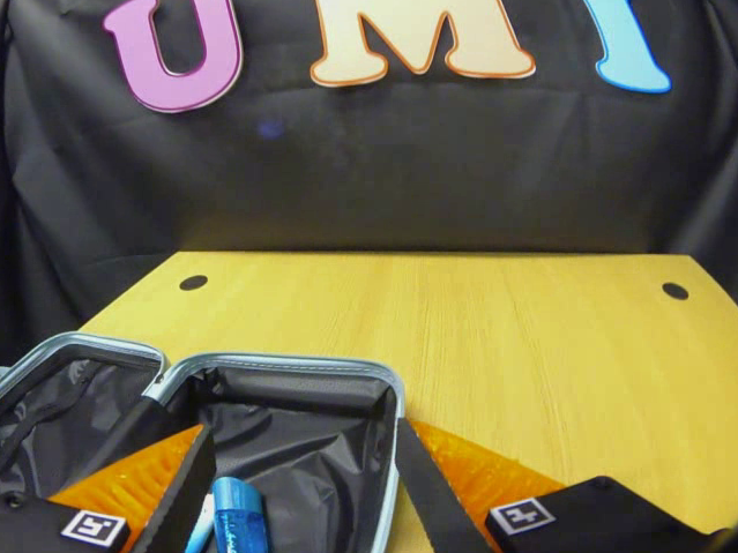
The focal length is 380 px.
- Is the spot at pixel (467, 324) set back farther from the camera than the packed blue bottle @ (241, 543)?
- yes
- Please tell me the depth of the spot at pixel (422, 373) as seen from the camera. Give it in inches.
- 16.6 in
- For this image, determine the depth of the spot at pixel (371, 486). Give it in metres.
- 0.262 m
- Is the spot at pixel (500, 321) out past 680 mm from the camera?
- no
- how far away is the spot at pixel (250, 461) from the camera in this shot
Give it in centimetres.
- 28.5 cm
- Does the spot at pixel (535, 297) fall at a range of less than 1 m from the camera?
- yes
